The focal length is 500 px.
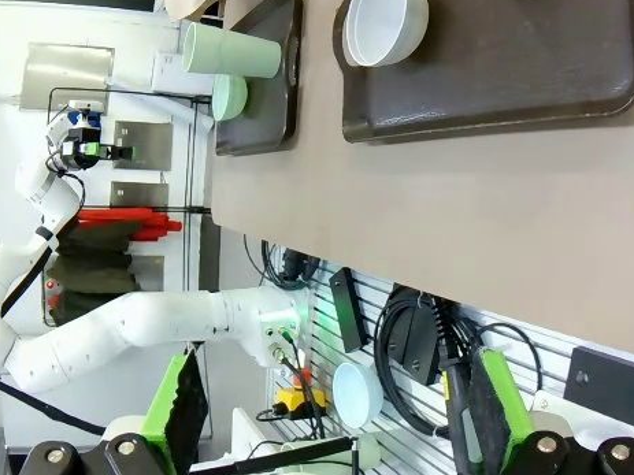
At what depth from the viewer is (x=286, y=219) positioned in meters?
0.814

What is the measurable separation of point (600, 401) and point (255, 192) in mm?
700

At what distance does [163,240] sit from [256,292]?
3598mm

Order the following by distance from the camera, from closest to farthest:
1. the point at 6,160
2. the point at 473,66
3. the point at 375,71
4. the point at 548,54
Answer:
1. the point at 548,54
2. the point at 473,66
3. the point at 375,71
4. the point at 6,160

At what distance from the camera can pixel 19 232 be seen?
3.866m

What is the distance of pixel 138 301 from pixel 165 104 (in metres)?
3.791

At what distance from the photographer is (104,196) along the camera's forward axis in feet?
13.655

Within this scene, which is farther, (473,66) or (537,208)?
(473,66)

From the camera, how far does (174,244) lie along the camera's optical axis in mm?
4494

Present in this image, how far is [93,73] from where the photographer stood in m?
3.971

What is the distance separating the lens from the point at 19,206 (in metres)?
3.835

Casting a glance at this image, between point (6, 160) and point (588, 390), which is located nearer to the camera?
point (588, 390)

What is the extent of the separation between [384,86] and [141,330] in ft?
2.096

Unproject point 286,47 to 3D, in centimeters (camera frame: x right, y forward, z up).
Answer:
(-5.2, 80.3, 32.4)

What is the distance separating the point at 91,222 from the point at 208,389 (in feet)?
6.157

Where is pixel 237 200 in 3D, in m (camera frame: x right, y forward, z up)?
(-0.168, 1.041, 0.078)

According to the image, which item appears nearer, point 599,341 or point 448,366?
point 599,341

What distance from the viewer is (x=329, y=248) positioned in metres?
0.689

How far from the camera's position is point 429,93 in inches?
19.30

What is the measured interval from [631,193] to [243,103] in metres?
0.783

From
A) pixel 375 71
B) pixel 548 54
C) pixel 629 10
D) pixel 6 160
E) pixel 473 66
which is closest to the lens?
pixel 629 10

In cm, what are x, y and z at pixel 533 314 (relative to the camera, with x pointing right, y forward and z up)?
(17.9, 38.3, -6.4)

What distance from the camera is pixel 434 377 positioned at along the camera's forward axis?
0.689m
